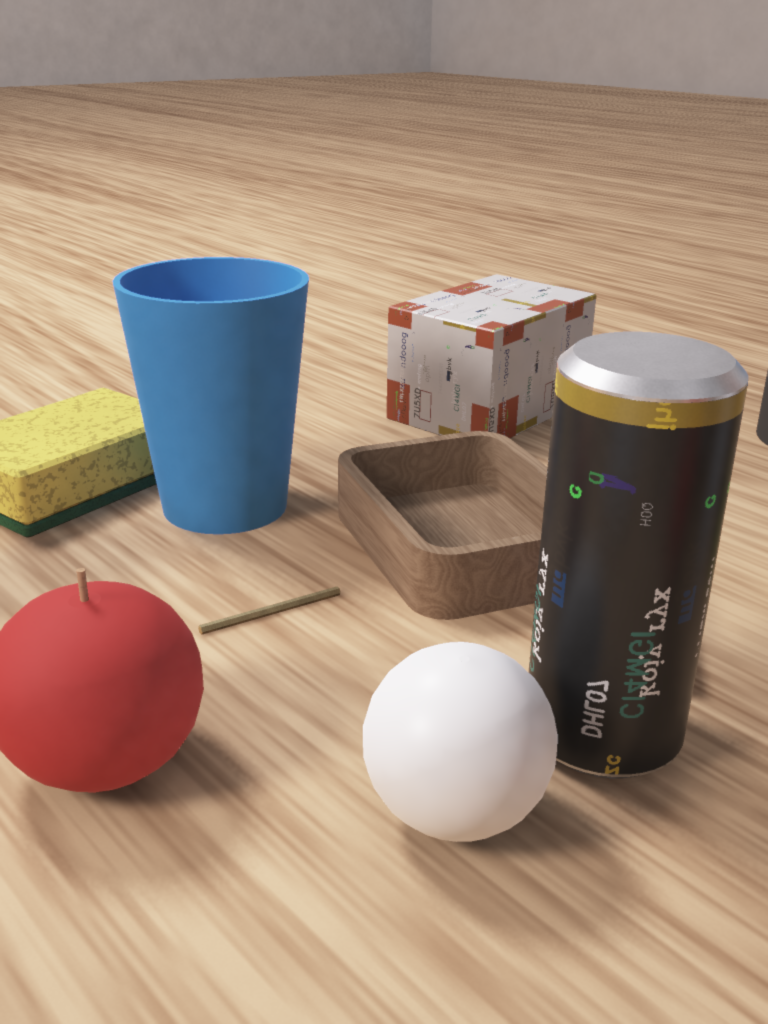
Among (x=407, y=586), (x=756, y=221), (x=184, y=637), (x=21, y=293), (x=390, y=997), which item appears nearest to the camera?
(x=390, y=997)

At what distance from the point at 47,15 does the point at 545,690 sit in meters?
3.11

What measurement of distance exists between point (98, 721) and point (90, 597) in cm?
3.9

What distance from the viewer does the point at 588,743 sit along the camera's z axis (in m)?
0.32

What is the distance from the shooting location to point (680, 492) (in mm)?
283

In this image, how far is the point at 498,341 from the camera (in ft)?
1.80

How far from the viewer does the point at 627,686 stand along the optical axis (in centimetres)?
31.1

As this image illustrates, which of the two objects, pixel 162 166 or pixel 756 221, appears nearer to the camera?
pixel 756 221

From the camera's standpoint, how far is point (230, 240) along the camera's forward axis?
1071 millimetres

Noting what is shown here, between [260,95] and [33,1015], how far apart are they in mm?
2801

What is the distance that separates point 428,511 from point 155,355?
0.15 m

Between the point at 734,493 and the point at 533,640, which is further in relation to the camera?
the point at 734,493

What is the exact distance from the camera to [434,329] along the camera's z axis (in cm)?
57.0

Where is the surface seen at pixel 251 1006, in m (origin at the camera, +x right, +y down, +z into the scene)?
(-0.033, 0.122, 0.254)

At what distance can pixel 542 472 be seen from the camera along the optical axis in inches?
18.70

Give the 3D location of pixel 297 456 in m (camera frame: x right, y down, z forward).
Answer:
(-0.047, -0.030, 0.563)

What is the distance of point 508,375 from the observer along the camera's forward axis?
56.8cm
